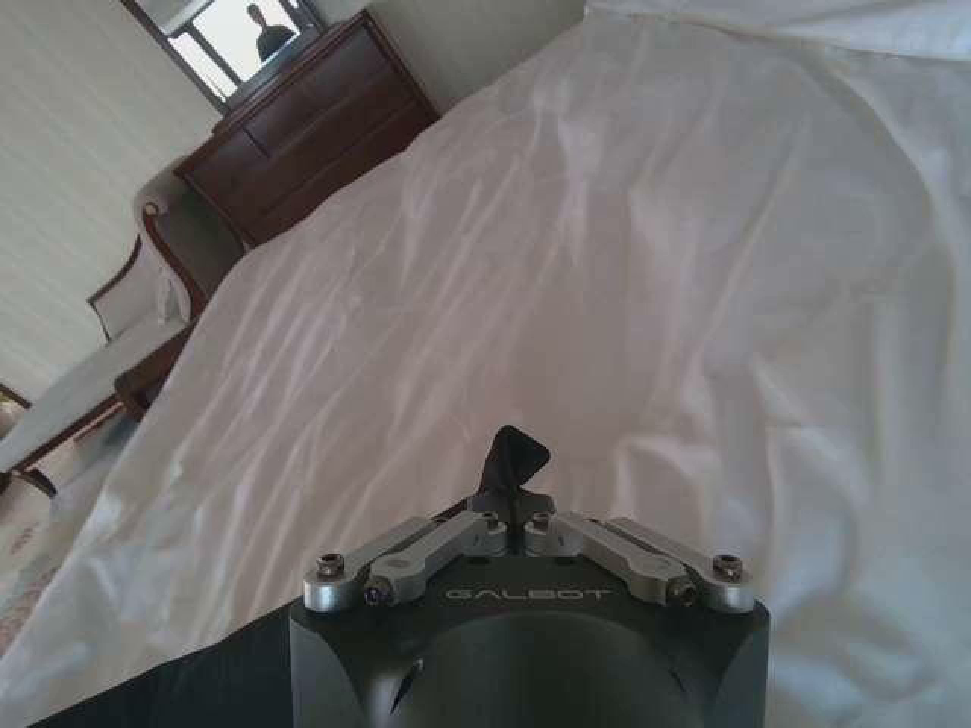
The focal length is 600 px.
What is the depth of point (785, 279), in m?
0.412
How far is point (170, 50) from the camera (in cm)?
282.5
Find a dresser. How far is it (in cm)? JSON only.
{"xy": [345, 106], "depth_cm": 267.9}
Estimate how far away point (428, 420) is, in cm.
53.9
